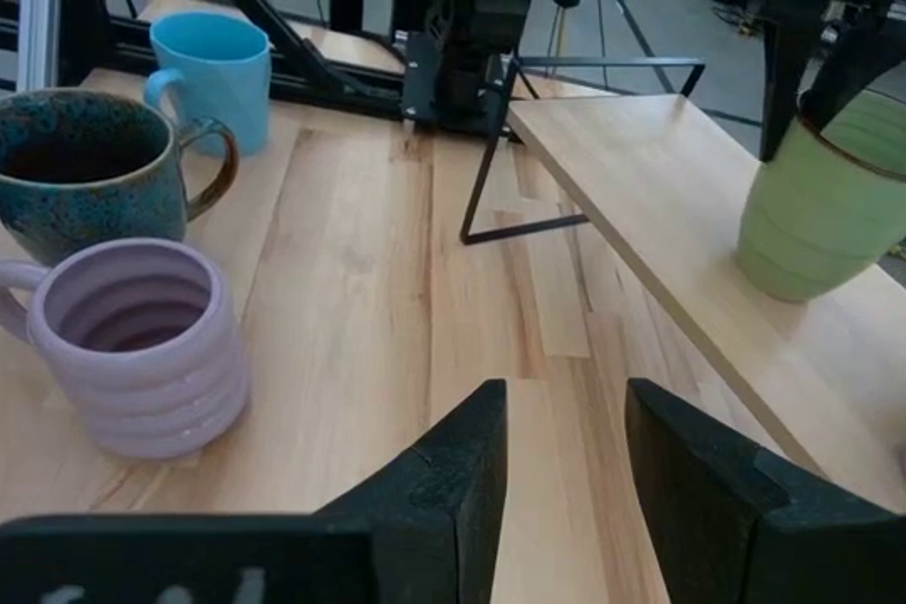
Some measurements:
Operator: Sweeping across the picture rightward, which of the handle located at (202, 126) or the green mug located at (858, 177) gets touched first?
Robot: the handle
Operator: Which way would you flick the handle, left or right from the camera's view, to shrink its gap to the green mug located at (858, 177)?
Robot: right
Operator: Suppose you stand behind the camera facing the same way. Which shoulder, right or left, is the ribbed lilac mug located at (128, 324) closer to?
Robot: left
